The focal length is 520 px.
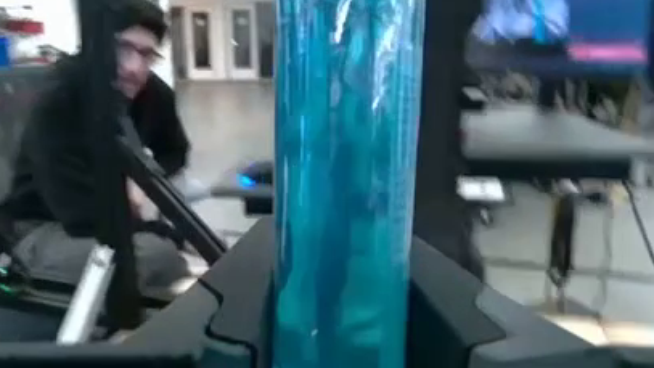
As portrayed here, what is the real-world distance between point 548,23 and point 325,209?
948 millimetres

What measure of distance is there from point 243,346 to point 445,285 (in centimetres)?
3.2

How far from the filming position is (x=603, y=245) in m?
3.07

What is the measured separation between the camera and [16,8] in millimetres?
3902

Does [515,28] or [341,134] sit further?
[515,28]

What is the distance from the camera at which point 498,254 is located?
9.482ft

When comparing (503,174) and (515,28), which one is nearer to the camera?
(503,174)

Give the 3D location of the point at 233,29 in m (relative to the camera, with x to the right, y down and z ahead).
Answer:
(-0.822, -1.355, 4.449)

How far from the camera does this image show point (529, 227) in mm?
3264

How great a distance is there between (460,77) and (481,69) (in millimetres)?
731

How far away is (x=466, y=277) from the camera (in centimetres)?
8.1

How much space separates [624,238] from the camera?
10.351 feet

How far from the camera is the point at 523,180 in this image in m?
0.93

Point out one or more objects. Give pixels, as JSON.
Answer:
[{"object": "person", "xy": [50, 156]}, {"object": "small blue see-through bottle", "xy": [347, 148]}]

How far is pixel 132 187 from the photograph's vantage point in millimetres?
576

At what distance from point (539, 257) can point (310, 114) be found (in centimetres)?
301.5

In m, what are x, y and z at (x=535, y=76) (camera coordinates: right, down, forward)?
(0.367, -0.192, 0.951)

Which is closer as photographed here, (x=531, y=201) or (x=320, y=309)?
(x=320, y=309)
